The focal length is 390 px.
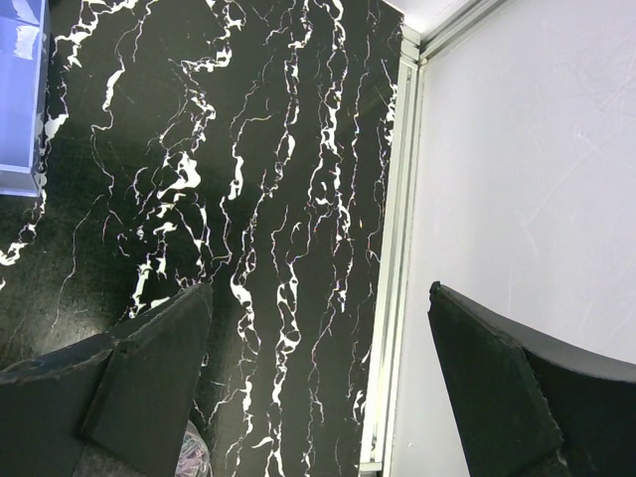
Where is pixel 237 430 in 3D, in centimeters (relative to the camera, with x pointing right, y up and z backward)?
(-8.8, -19.5, -40.1)

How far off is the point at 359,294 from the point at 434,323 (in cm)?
35.6

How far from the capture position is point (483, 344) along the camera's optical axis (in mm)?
99

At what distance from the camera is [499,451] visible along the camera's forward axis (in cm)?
9.1

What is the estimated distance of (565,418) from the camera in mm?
66

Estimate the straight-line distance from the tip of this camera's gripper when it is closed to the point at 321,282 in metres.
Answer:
0.323

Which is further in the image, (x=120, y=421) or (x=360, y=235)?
(x=360, y=235)

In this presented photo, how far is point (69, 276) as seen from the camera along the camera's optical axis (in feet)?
1.150

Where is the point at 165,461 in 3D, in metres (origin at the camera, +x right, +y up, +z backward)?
(-0.043, -0.060, -0.106)

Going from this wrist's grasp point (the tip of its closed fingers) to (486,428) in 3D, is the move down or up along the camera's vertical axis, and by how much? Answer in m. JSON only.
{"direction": "down", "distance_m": 0.028}

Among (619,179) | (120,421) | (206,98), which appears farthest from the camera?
(206,98)

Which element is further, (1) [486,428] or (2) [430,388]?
(2) [430,388]

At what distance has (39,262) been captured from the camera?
341 mm

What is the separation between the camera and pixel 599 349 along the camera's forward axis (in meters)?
0.346

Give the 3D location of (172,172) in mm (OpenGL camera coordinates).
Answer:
(-157, 74, -406)

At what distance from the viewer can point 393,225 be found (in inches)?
21.51

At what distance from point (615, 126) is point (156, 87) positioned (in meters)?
0.465

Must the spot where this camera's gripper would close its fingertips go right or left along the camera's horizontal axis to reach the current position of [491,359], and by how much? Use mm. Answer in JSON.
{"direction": "right", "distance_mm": 43}

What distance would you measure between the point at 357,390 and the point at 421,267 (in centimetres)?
19.7

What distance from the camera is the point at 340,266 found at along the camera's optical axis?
48.6 centimetres

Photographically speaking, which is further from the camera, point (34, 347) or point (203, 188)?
point (203, 188)

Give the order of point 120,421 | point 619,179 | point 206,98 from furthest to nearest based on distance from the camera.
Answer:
point 206,98 > point 619,179 > point 120,421

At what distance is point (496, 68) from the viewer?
1.704 feet

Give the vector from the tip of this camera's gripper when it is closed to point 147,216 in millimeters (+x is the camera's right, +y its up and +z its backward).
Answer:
(-173, 46, -240)

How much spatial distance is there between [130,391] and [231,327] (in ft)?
1.098

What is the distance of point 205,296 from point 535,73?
49.3 cm

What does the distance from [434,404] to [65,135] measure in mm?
509
